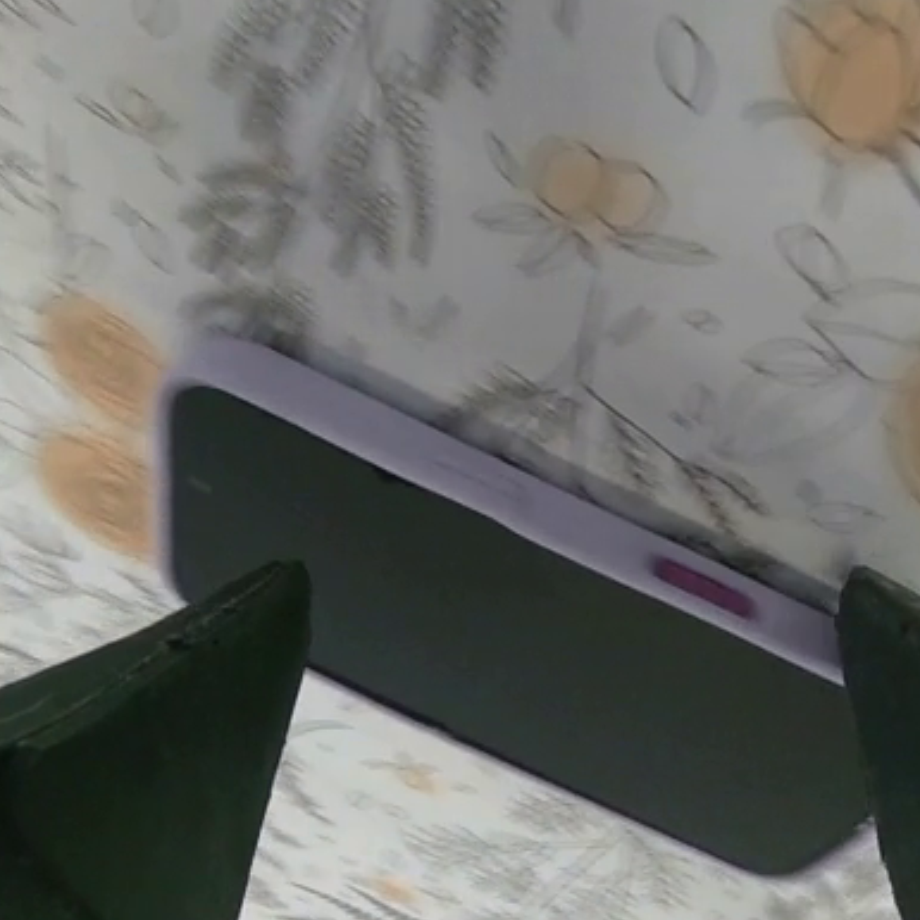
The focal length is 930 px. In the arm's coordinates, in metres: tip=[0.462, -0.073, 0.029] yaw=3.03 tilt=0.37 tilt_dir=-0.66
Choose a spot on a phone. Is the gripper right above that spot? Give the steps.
Phone: at (554, 635)
Where the gripper would land: (579, 561)
Error right in the image: about -0.005 m
Error up in the image: about -0.020 m
Image right, in the arm's axes = (cos(yaw), sin(yaw)) = (cos(3.03), sin(3.03)) = (-0.994, 0.111)
Image up, in the arm's axes = (-sin(yaw), cos(yaw)) = (-0.111, -0.994)
Move = error right * image right + error up * image up = -0.005 * (-0.994, 0.111) + (-0.020) * (-0.111, -0.994) = (0.007, 0.019) m
New position = tip + move = (0.462, -0.073) + (0.007, 0.019) = (0.469, -0.054) m
Distance to move = sqrt(0.007^2 + 0.019^2) = 0.02025 m
Lined up (within 0.02 m)? 0.02025 >= 0.02, so no
